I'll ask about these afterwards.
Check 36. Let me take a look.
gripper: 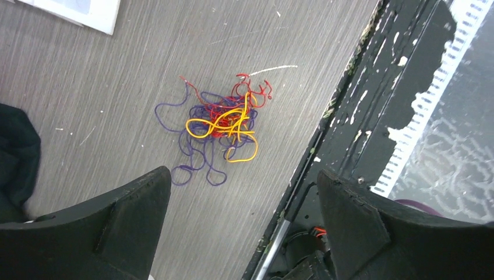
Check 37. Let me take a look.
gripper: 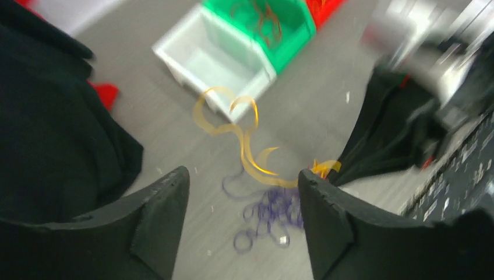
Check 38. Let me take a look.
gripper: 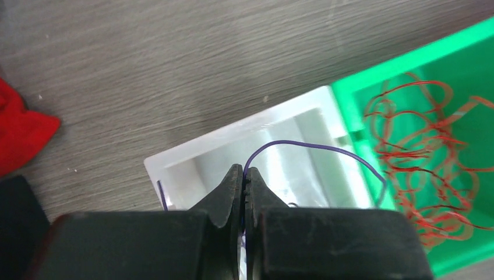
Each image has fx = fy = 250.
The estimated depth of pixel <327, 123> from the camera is 148mm.
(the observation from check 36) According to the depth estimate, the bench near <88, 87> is 347mm from the camera.
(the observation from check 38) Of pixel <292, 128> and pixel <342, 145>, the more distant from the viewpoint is pixel <292, 128>.
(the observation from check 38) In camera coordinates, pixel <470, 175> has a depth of 209mm.
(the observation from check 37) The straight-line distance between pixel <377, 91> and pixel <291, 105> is 269mm.
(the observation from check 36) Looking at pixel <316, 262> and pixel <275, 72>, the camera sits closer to pixel <316, 262>.
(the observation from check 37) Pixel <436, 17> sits 148mm from the camera.
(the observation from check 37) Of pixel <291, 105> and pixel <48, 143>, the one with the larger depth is pixel <291, 105>.
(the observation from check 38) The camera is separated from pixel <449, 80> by 194mm.
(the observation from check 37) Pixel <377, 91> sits 201mm from the camera.
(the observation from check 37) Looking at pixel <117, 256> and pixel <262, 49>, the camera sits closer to pixel <117, 256>.
